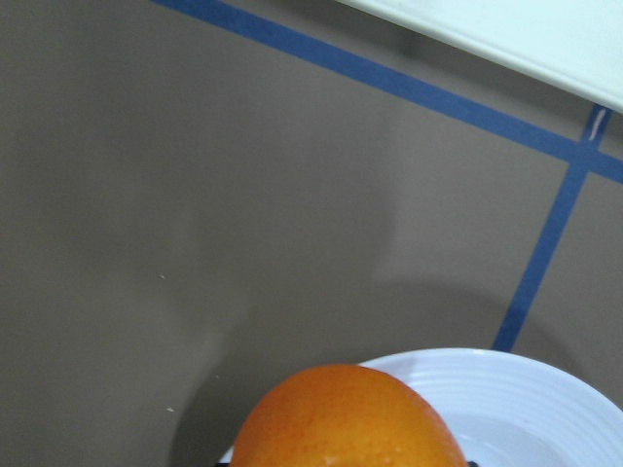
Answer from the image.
Q1. Taking 0.2 m as the threshold, is the surface at (243, 437) beyond it from the camera? Yes or no?
A1. no

Q2. Report the point-to-point distance between the surface at (243, 437) and the surface at (147, 57).
A2. 0.153 m

Q3. Depth reading at the surface at (290, 96)?
A3. 0.195 m

